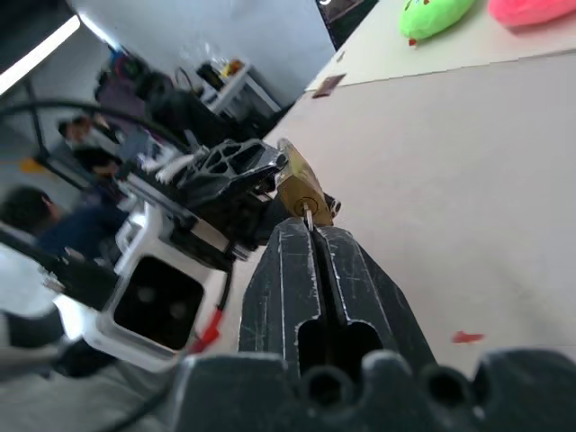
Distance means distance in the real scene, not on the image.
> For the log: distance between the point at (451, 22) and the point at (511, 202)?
Somewhere around 27.9 centimetres.
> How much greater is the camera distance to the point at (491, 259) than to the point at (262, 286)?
By about 13.7 centimetres.
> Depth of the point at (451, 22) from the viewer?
It's roughly 39.9 centimetres from the lens.
